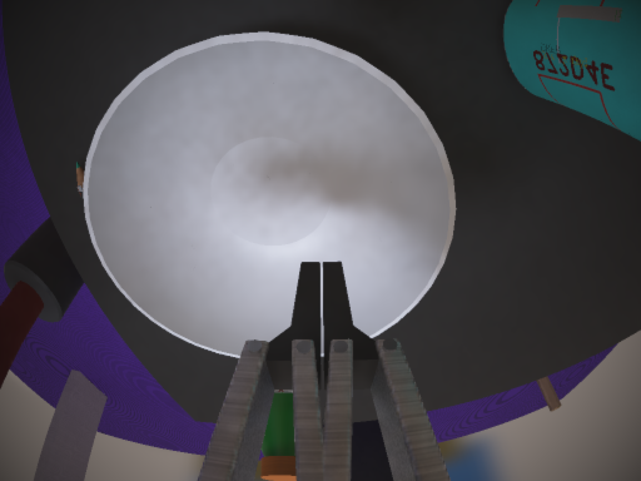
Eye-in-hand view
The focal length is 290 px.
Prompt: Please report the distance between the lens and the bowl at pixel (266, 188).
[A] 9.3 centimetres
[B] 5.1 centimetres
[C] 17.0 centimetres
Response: [C]

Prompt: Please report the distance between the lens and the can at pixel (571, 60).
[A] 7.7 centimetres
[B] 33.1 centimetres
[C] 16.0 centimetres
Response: [A]

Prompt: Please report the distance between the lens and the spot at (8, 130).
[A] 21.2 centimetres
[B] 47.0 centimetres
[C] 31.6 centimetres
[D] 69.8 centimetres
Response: [D]

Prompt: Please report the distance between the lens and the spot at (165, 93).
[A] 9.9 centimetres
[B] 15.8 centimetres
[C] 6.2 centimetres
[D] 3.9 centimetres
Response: [A]

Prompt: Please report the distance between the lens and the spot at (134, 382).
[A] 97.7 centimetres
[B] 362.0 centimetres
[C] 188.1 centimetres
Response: [C]

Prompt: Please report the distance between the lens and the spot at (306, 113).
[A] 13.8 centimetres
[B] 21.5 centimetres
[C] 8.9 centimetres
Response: [A]

